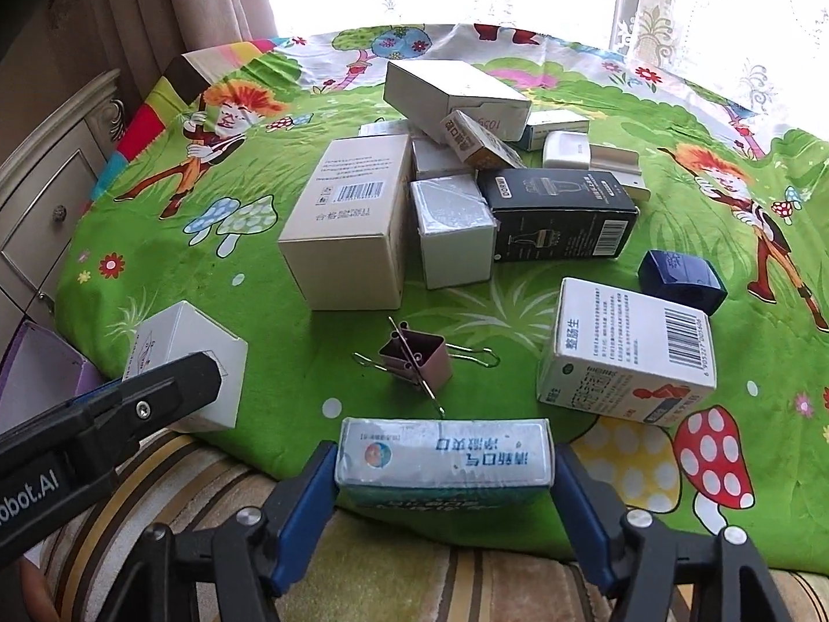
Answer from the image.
direction to move the white cube box at pixel column 457, row 227 to reach the white medicine box at pixel column 631, row 355, left or right: right
Toward the white medicine box at pixel column 631, row 355, the white cube box at pixel column 457, row 227 must move in the image in this vertical direction: down.
With the camera unmoved, the horizontal direction the black box at pixel column 554, row 214 must move in to be centred is left.
Vertical direction of the black box at pixel column 554, row 214 from the white medicine box at pixel column 631, row 355 in the frame: up
